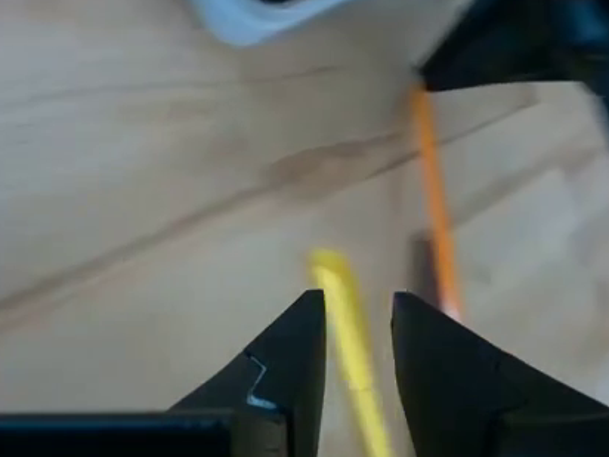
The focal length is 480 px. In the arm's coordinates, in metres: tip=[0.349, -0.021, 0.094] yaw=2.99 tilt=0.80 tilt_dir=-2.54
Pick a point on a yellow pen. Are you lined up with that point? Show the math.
Yellow pen: at (349, 343)
Where the gripper would land if it went straight down: (201, 310)
Gap right in the picture ≈ 0.066 m
Gap up in the picture ≈ -0.014 m
Picture right, in the arm's axes = (cos(yaw), sin(yaw)) = (cos(2.99), sin(2.99)) = (-0.989, 0.151)
Picture up, in the arm's axes = (-sin(yaw), cos(yaw)) = (-0.151, -0.989)
Move = gap right * picture right + gap up * picture up = 0.066 * (-0.989, 0.151) + (-0.014) * (-0.151, -0.989) = (-0.063, 0.024) m
New position = tip + move = (0.349, -0.021) + (-0.063, 0.024) = (0.286, 0.003) m
Length of the move = sqrt((-0.063)^2 + 0.024^2) = 0.067 m
Lined up (within 0.02 m)? 0.067 >= 0.02, so no
